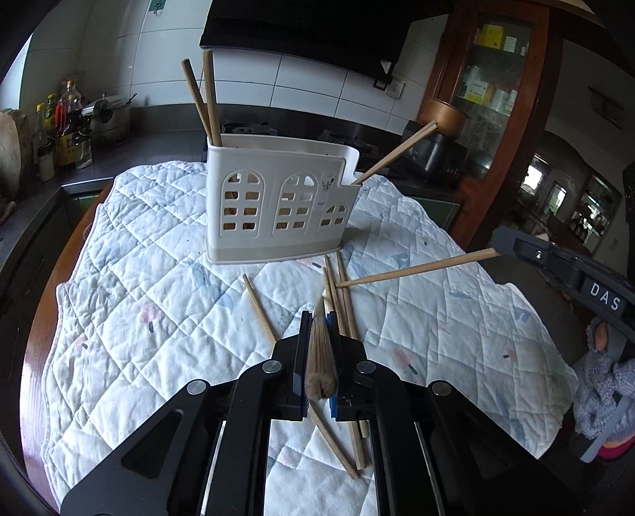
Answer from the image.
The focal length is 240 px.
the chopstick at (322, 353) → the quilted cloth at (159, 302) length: 21.7cm.
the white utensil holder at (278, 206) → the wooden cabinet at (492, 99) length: 130.2cm.
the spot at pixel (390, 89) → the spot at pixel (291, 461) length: 144.7cm.
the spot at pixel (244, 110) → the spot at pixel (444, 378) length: 112.2cm.
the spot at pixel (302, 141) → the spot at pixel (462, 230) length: 108.1cm.
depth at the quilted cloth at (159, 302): 21.7cm.
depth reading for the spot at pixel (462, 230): 107.7cm.
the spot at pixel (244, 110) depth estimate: 89.2cm.
